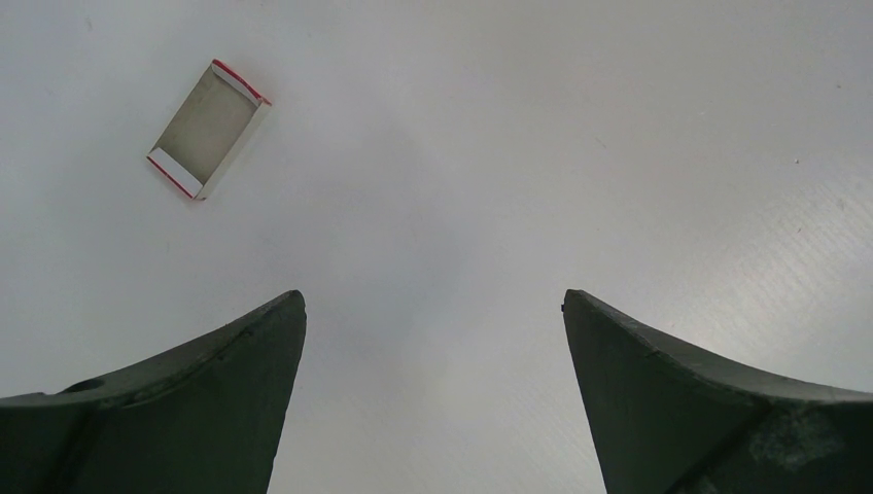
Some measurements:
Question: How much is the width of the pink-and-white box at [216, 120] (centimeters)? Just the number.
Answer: 4.3

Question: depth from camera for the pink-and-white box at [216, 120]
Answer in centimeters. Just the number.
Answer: 24.5

